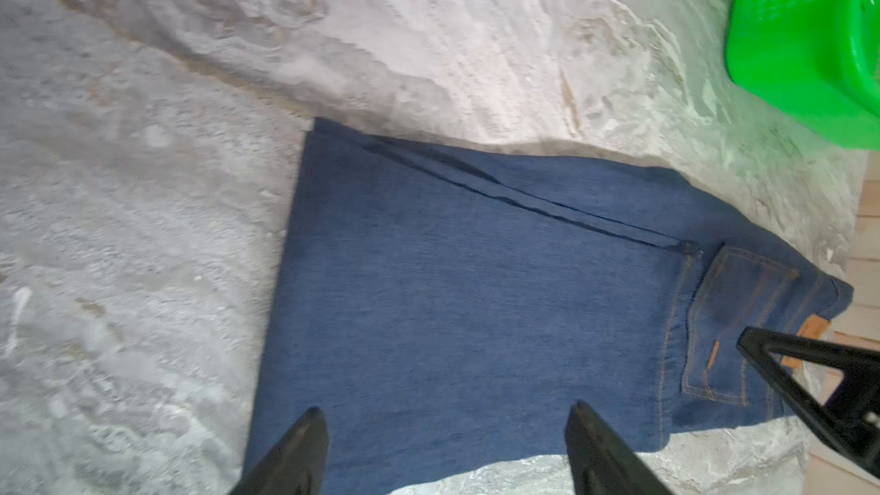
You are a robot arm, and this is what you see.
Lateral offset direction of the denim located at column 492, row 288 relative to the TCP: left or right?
Right.

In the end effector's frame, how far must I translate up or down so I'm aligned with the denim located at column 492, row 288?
Down by 4.9 cm.

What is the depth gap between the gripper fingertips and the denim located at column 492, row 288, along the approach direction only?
13.3 cm.

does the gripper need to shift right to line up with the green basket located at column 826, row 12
Yes.

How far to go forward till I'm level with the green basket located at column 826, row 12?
22.7 cm.

